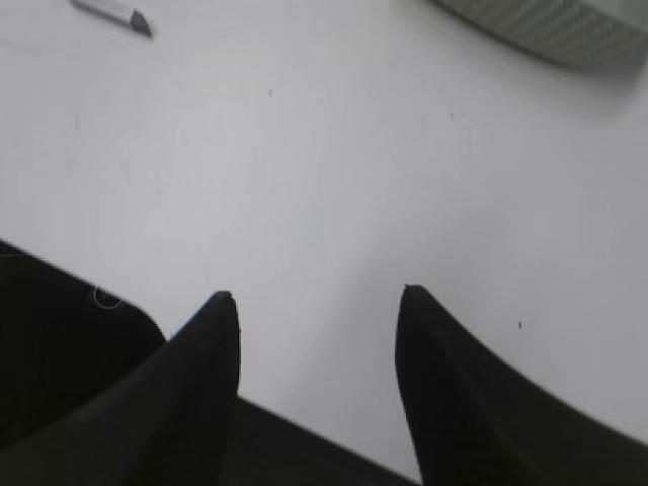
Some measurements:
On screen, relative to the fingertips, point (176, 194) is higher.
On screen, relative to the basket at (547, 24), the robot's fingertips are lower.
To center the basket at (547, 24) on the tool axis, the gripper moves 5.5 in right and 2.3 in up.
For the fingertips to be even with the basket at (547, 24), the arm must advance 8.7 in.
